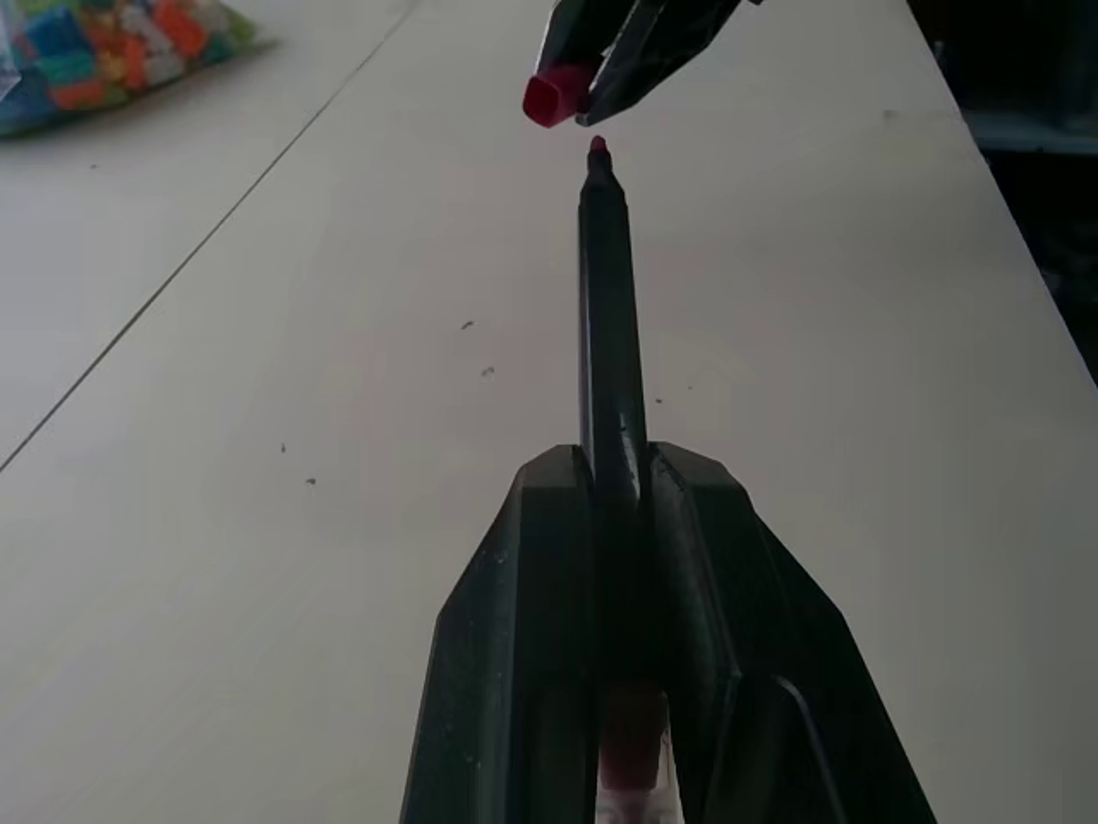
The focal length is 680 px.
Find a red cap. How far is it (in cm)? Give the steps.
Pixel: (555, 98)
Edges: (525, 95), (585, 95)
Size in pixels = 585 - 525 = 60 px
Actual size ~ 1.4 cm
Distance = focal length * actual size / size in pixels = 680 * 1.4 / 60 = 15.9 cm
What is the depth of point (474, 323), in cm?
26.2
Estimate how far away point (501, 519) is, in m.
0.078
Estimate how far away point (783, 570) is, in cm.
6.7
